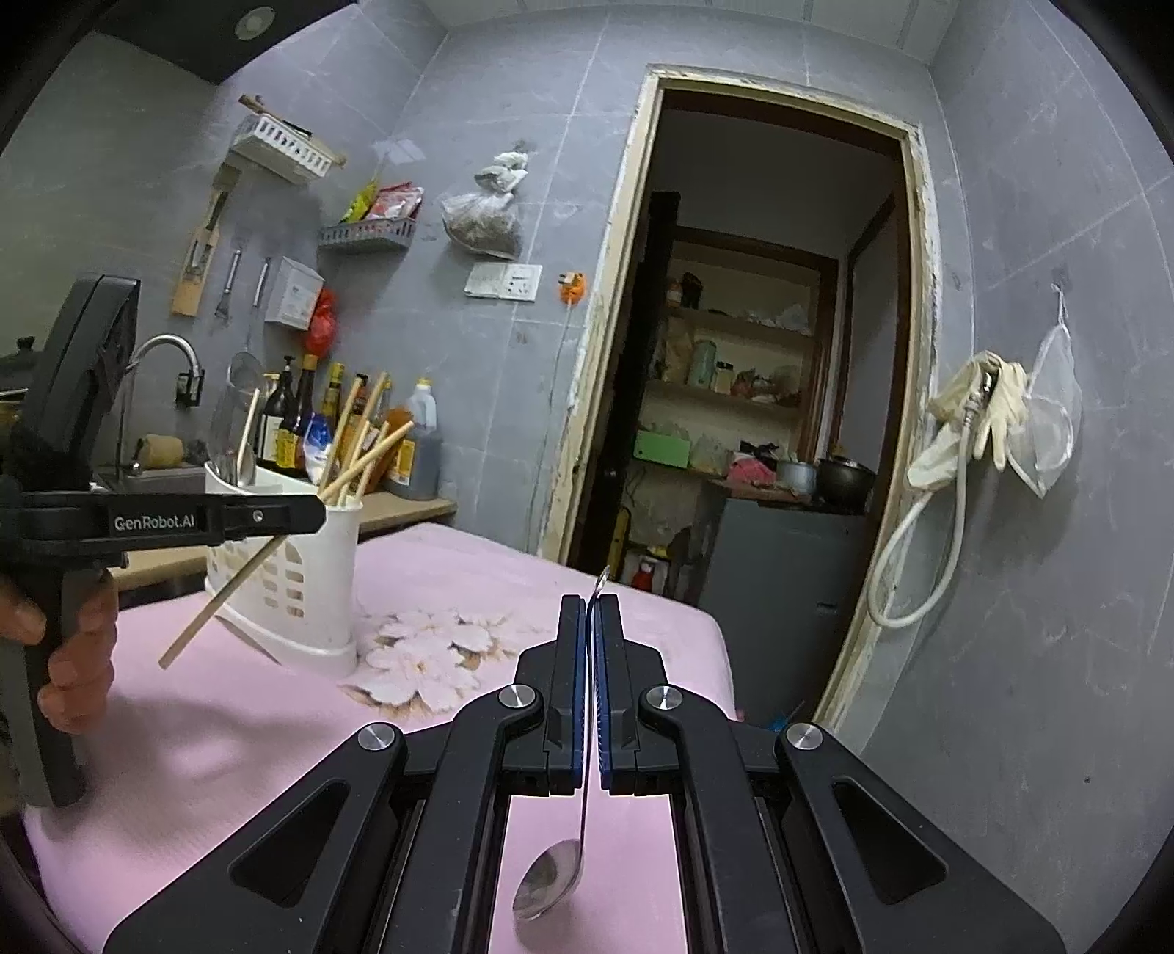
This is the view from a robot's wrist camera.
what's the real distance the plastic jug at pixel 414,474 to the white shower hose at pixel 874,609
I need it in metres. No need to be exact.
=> 0.94 m
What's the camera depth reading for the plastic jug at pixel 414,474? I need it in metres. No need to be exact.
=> 0.88 m
